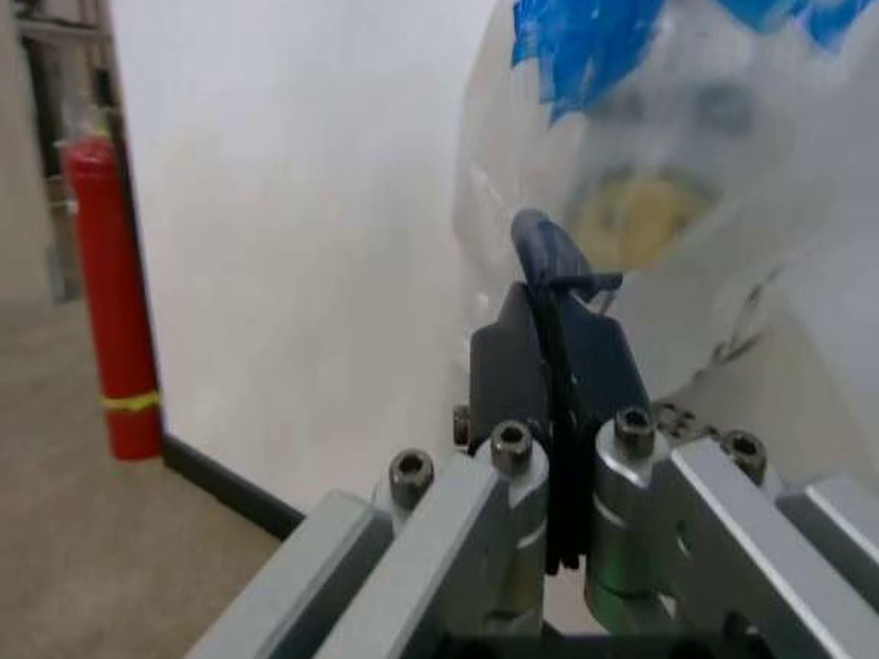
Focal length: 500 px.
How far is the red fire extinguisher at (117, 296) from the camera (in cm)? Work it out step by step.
Physical size ≈ 9.3 cm
Endpoints: (87, 302), (142, 293)
Size in the image = √((142 − 87)² + (302 − 293)²) = 56 px
Depth = focal length × physical size ÷ size in the image = 500 × 9.3 ÷ 56 = 83.0 cm
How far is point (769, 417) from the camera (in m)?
0.40
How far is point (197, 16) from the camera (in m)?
0.63
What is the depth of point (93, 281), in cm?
82.3
